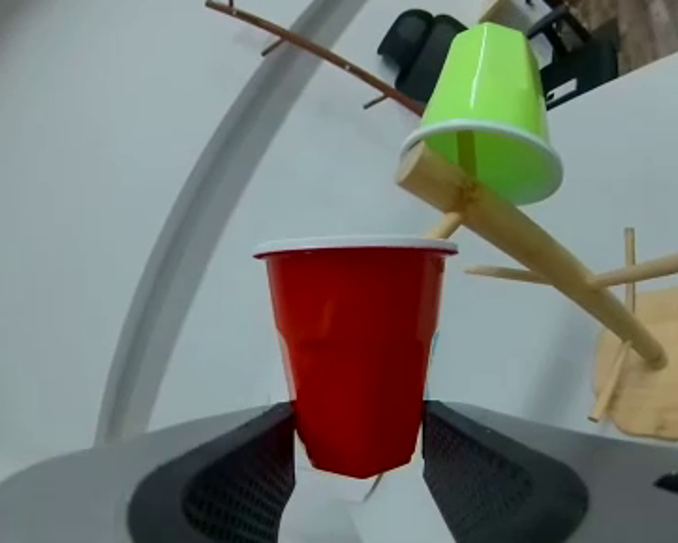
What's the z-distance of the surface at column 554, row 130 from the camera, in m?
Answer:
The z-distance from the camera to the surface at column 554, row 130 is 0.443 m.
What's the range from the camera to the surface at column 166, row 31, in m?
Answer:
The surface at column 166, row 31 sits 0.767 m from the camera.
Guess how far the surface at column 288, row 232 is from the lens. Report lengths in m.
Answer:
The distance from the camera to the surface at column 288, row 232 is 1.021 m.
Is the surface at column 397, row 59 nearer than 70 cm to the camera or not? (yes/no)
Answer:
no
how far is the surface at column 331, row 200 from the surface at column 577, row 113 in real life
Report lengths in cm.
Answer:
The surface at column 577, row 113 and the surface at column 331, row 200 are 81.7 cm apart.
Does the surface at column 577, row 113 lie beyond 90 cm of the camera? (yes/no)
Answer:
no
